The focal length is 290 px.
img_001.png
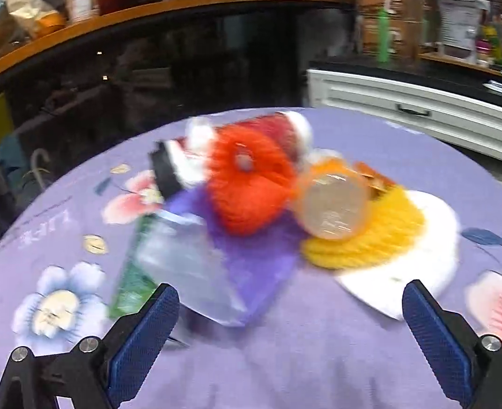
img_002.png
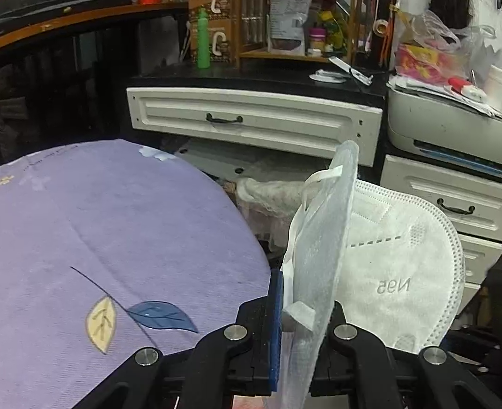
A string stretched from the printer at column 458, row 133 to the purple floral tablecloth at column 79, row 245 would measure 67.2 cm.
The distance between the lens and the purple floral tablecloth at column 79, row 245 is 26.1 cm.
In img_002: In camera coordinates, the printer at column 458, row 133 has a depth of 47.1 cm.
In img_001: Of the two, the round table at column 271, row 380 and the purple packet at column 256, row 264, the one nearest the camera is the round table.
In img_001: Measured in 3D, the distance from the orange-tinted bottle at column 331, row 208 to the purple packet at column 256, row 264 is 7.4 cm.
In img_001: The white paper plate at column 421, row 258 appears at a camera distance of 17.6 cm.
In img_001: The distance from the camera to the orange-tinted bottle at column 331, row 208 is 19.7 cm.
